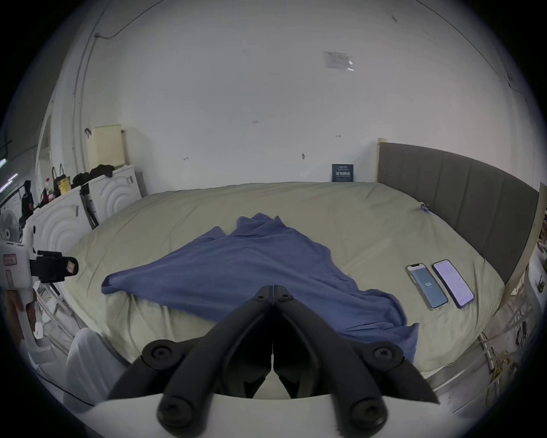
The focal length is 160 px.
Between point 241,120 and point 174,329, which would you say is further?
point 241,120

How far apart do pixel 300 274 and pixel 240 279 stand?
5.25 inches

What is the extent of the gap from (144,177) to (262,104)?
4.553 ft

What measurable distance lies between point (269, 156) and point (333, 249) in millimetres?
951

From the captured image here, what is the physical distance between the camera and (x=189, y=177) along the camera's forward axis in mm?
1290

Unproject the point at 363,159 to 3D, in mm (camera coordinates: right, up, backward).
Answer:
(712, 470, -1099)

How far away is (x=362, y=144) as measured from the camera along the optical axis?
1046mm

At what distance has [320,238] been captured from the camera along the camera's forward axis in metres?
0.480

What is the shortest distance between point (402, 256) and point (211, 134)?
139.4 centimetres

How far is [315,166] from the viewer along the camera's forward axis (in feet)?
3.842

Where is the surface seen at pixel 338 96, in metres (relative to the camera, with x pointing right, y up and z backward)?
(0.475, 0.907, -0.907)

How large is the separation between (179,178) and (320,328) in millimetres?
1587

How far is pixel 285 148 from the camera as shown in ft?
3.717

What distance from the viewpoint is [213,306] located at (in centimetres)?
27.5

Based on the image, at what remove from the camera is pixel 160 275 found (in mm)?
341

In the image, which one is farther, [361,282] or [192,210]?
[192,210]

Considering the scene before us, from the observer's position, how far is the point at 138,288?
29.6 cm

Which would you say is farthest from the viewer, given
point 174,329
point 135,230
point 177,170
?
point 177,170

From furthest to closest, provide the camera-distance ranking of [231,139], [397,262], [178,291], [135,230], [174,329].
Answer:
[231,139] > [135,230] > [397,262] > [178,291] > [174,329]

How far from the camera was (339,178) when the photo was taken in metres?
1.181

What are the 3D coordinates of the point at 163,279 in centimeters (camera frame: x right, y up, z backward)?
(-27.8, -15.2, -32.7)

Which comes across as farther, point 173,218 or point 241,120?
point 241,120

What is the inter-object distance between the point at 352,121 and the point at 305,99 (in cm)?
38.5
